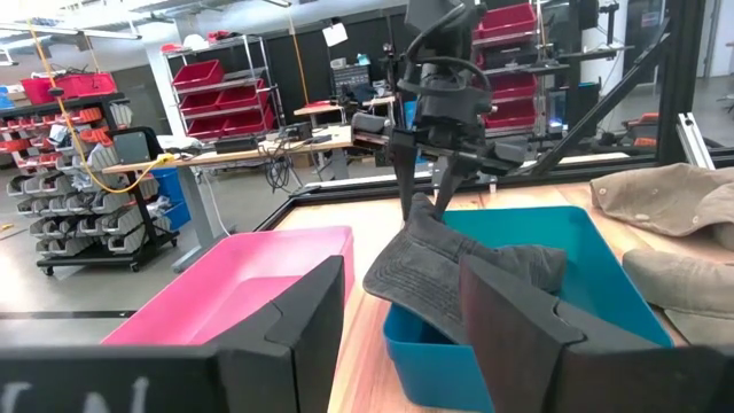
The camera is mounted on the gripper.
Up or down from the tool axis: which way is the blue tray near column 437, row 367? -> The gripper should go down.
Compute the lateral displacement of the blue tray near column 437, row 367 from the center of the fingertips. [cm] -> Probably 3.9 cm right.
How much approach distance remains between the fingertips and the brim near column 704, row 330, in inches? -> Looks like 6.0 in.
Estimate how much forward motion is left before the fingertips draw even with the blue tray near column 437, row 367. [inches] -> About 4.8 in, forward only.
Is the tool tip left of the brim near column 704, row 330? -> yes
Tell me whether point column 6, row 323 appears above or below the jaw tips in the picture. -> In the picture, point column 6, row 323 is below the jaw tips.
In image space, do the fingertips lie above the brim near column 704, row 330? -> Yes.
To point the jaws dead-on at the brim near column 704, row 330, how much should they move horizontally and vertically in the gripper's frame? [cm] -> It's 26.2 cm right and 14.0 cm down.
